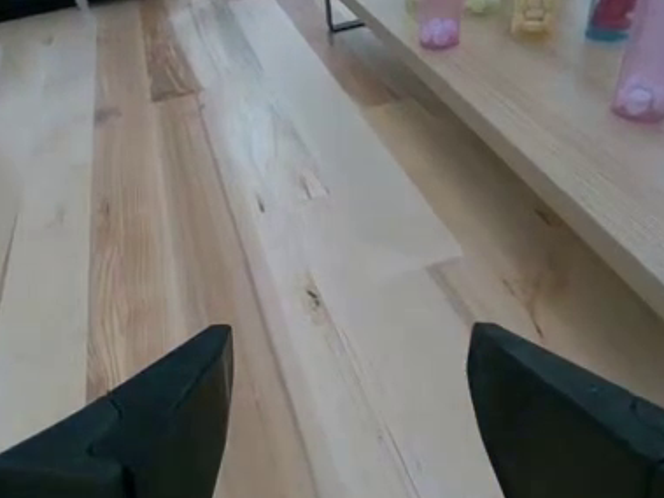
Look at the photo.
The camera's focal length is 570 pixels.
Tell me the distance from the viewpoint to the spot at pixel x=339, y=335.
0.238 meters

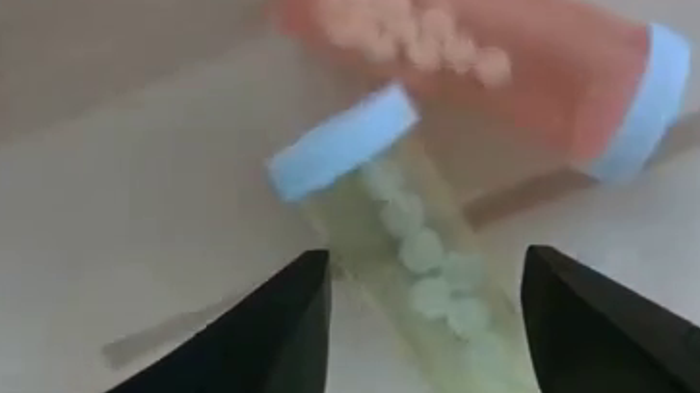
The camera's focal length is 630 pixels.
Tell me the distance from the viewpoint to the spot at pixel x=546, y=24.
0.105 meters

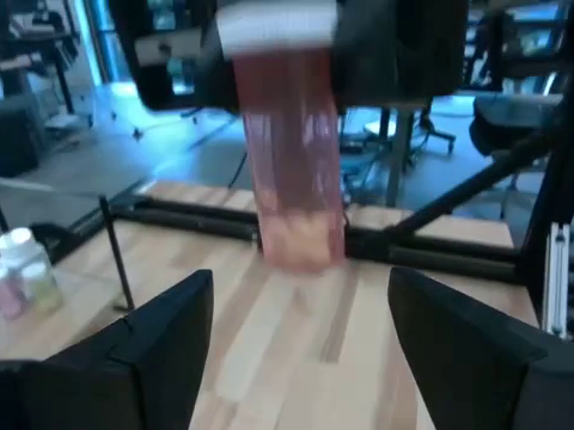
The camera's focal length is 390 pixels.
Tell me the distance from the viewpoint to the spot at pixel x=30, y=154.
3.132 meters

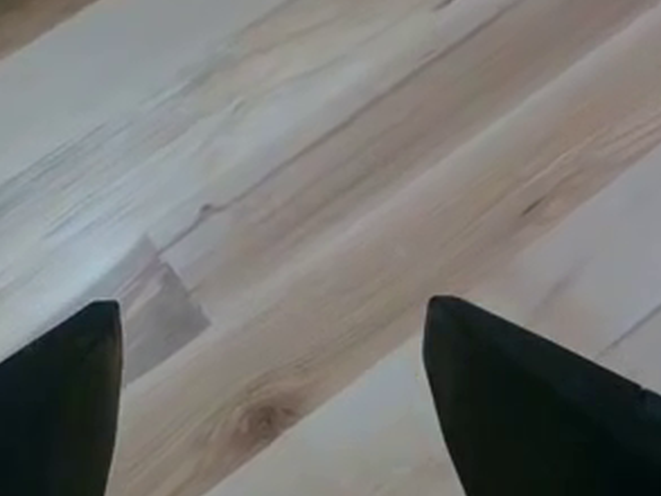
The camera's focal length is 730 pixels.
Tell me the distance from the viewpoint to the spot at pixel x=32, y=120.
0.261 meters

